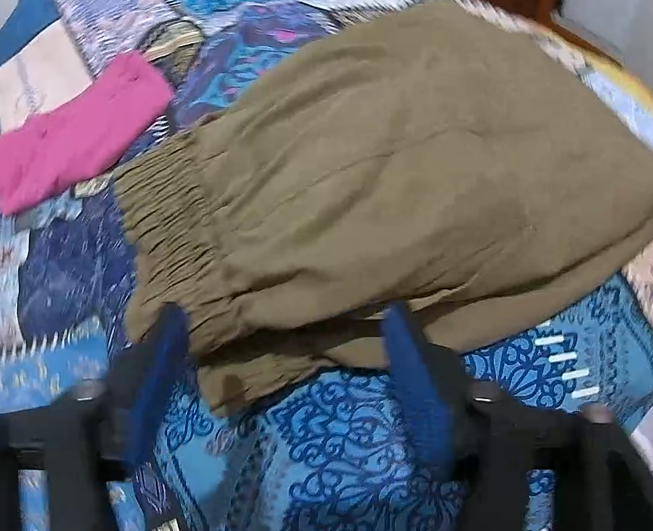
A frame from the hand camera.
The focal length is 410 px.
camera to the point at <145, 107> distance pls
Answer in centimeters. 40.0 cm
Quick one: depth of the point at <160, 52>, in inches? 17.3 in
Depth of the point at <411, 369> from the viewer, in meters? 0.095 m
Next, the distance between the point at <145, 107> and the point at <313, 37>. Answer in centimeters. 20.5 cm
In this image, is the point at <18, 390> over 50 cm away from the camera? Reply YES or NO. NO
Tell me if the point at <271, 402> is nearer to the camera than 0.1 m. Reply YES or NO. NO
